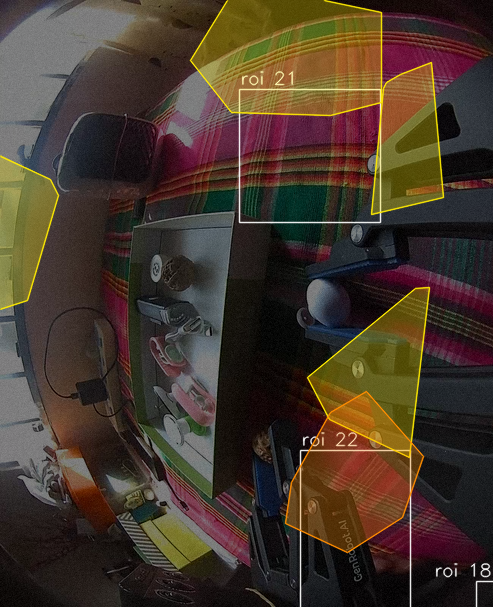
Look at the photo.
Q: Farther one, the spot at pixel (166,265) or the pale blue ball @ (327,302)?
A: spot at pixel (166,265)
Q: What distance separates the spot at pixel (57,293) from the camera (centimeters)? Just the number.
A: 36.2
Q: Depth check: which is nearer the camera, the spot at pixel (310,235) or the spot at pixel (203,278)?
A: spot at pixel (310,235)
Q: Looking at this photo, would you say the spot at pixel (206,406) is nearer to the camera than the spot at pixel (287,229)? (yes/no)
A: no
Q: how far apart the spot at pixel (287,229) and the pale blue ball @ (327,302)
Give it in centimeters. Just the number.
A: 6.0
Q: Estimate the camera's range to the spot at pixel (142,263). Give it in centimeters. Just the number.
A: 22.1
